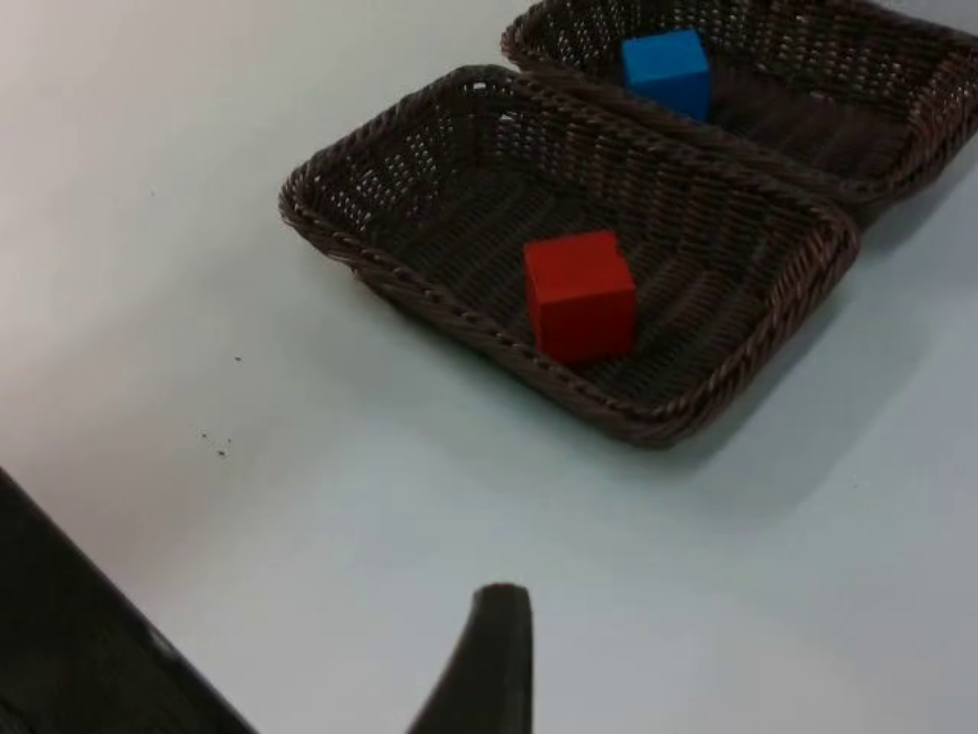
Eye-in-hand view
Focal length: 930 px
Question: Quick check: width of the red cube located at <578, 279>? [centimeters] No need to be exact.
Answer: 5

